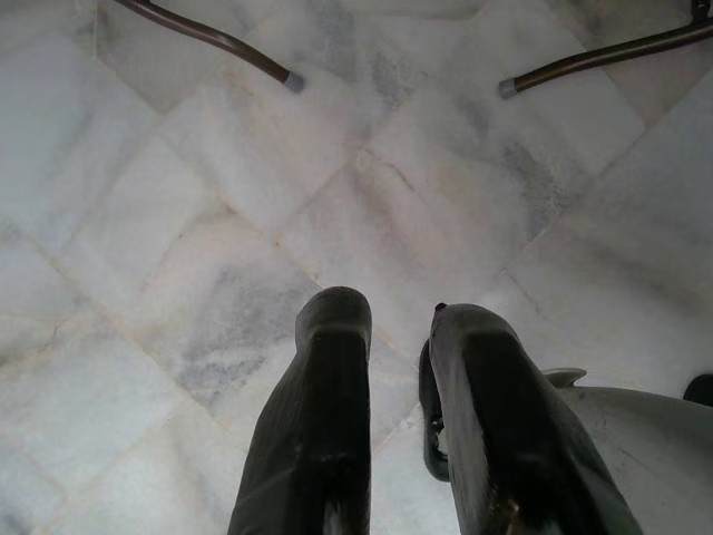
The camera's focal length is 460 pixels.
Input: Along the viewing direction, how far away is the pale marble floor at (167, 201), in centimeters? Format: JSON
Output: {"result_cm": 71.9}
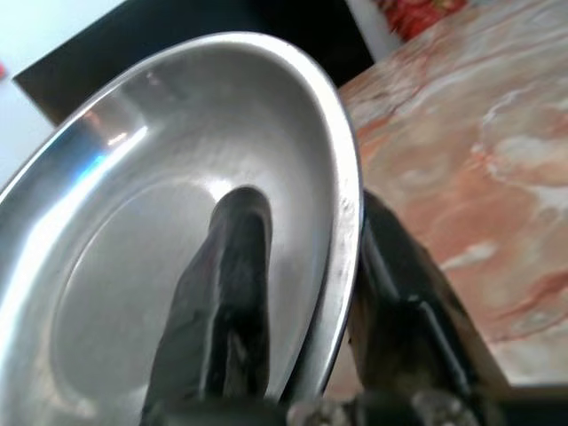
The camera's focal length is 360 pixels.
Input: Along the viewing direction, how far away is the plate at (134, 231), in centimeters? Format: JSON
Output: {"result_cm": 16.8}
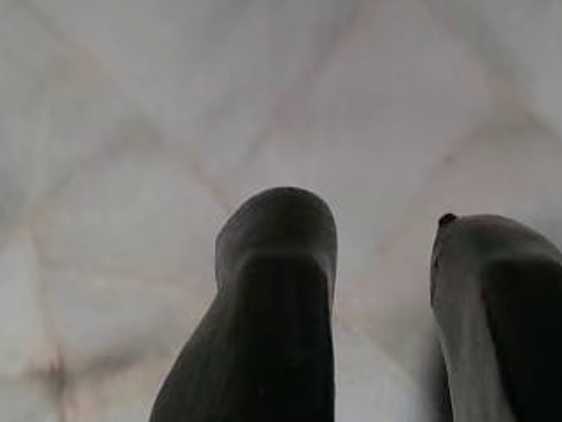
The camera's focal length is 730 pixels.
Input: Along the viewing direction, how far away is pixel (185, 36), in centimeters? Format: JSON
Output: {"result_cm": 69.2}
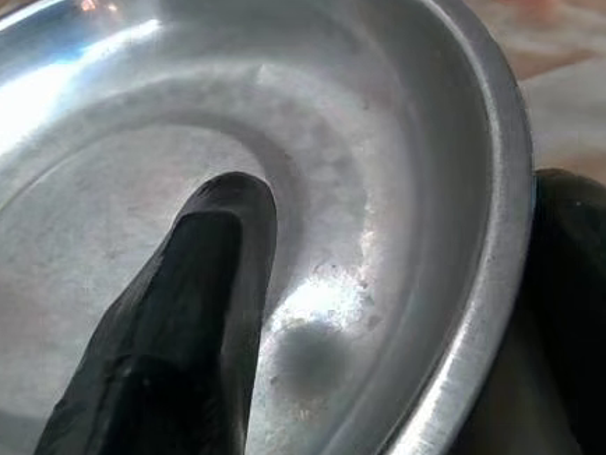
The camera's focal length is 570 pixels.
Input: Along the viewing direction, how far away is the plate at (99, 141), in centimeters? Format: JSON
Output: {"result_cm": 18.2}
